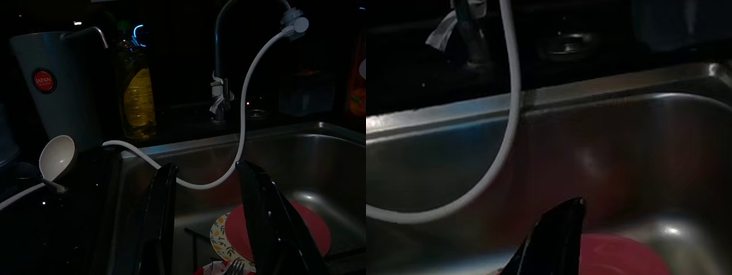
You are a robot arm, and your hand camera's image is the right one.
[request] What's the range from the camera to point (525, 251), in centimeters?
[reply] 8.9cm
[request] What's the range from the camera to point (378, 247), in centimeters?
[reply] 57.2cm
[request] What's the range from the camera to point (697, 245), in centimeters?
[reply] 53.4cm
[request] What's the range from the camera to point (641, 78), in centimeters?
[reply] 53.3cm
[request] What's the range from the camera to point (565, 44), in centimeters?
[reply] 57.3cm
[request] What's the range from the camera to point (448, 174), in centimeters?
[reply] 54.8cm
